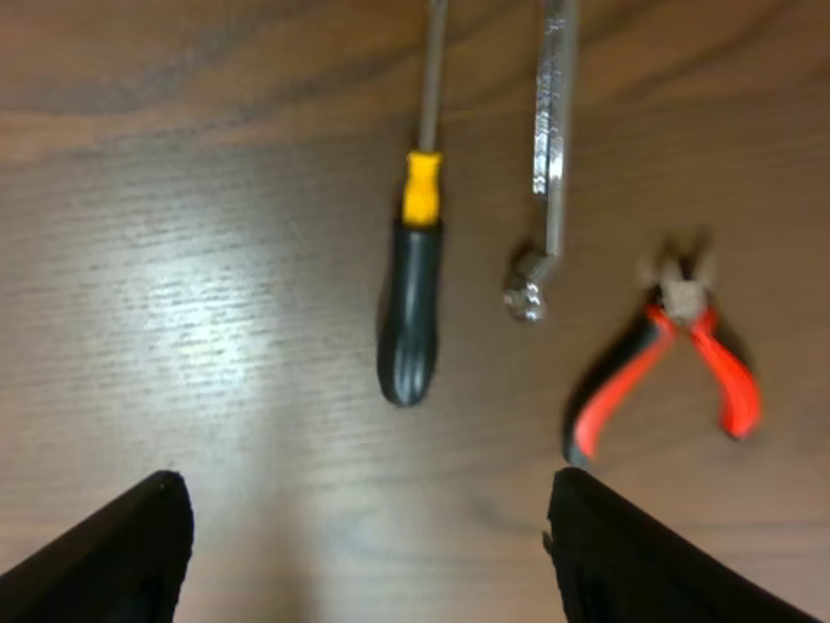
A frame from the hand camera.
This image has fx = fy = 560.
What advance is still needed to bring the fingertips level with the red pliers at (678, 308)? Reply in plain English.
The remaining forward travel before the fingers are even with the red pliers at (678, 308) is 12.7 cm.
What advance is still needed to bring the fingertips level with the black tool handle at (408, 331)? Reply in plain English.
The remaining forward travel before the fingers are even with the black tool handle at (408, 331) is 11.2 cm.
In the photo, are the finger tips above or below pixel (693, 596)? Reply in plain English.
The finger tips appear above pixel (693, 596) in the photo.
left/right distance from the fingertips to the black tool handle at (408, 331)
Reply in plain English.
The lateral move that lines the hand up with the black tool handle at (408, 331) is 1.7 cm right.
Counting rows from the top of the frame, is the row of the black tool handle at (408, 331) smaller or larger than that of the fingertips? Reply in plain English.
The row number is smaller for the black tool handle at (408, 331).
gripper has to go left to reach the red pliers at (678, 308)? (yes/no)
No.
